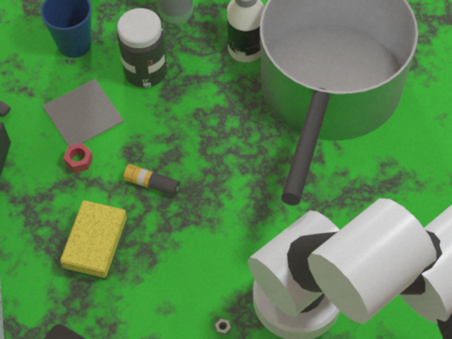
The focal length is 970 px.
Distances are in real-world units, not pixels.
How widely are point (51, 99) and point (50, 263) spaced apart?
0.244m

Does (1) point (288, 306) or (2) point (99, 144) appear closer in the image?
(1) point (288, 306)

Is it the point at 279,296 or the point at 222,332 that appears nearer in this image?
the point at 279,296

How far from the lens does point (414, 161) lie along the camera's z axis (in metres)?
1.268

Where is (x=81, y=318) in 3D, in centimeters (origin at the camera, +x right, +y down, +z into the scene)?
(-17.3, 17.9, 116.7)

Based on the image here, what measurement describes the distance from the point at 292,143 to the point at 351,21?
0.209 m

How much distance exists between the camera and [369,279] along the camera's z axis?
2.856 ft

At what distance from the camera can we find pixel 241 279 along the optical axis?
118.9 cm

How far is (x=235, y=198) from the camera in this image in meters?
1.245

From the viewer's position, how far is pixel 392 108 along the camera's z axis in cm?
128.1

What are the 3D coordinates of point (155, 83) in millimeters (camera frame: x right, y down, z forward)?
(-97, -117, 1324)

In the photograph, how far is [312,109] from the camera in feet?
3.830

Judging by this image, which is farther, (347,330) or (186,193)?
(186,193)

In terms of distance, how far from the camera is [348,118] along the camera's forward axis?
123.7cm

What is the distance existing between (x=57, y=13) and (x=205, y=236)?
1.261 feet

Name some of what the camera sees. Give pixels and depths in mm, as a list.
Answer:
- sponge [94, 240]: 1188 mm
- nut [77, 151]: 1274 mm

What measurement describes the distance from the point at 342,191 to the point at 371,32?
0.830 feet

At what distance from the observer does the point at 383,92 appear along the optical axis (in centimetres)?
120.9
